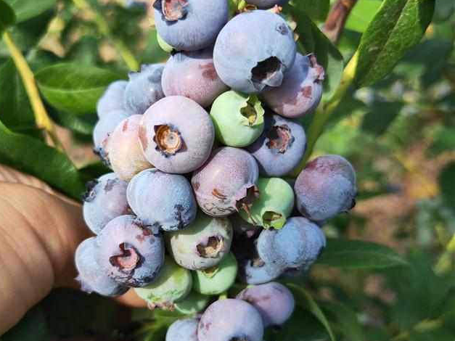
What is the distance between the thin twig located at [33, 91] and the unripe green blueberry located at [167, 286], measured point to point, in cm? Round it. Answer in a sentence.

My estimate is 9 cm.

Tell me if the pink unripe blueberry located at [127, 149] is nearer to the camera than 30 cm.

yep

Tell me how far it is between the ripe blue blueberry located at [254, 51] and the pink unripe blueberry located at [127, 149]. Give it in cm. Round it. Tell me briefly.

3 cm

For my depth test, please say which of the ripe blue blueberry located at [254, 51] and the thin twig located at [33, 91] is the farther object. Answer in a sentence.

The farther one is the thin twig.

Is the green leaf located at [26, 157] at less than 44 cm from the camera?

yep

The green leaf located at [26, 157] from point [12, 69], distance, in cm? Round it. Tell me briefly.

Roughly 3 cm.

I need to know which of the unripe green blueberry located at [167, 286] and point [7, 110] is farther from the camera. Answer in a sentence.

The farther one is point [7, 110].

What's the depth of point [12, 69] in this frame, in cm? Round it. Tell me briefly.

24 cm, roughly.

